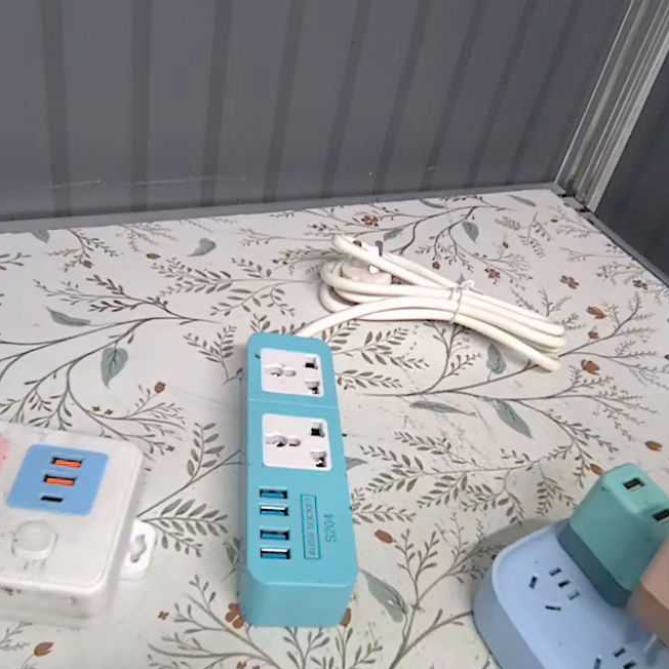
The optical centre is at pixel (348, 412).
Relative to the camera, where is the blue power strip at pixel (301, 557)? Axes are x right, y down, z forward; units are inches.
(-0.9, 2.2, 11.7)
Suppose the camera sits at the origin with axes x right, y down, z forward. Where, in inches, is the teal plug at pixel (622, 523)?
(4.5, 1.7, 11.7)
